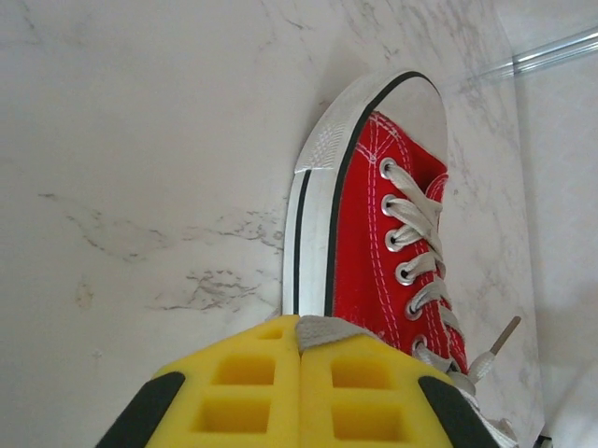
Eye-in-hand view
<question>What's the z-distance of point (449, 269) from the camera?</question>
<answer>Roughly 31.9 centimetres.</answer>
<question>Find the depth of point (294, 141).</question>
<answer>About 17.2 centimetres from the camera.</answer>
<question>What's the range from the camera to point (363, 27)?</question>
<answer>Estimated at 23.8 centimetres.</answer>
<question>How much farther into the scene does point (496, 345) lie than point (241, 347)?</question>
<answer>Roughly 33.4 centimetres farther from the camera.</answer>
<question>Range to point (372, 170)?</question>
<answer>Roughly 16.0 centimetres from the viewpoint.</answer>
